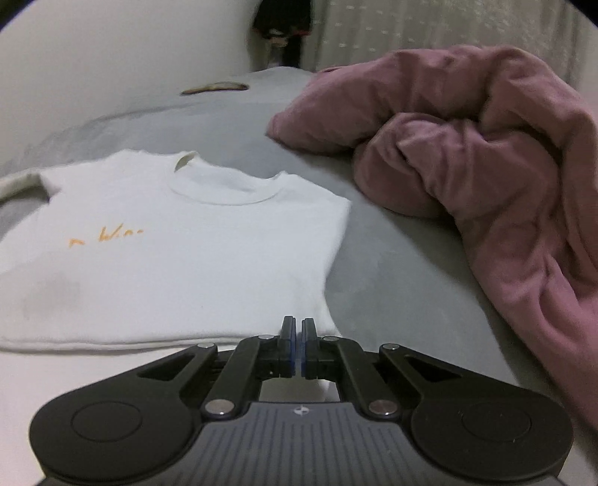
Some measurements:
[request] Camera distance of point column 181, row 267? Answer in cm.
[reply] 19.0 cm
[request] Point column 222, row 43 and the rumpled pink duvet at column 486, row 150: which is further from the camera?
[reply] point column 222, row 43
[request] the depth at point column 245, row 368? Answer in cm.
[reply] 7.5 cm
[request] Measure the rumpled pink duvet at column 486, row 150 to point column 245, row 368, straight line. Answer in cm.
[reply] 22.5 cm
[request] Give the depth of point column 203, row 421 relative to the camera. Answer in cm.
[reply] 5.1 cm
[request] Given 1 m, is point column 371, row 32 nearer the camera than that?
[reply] no
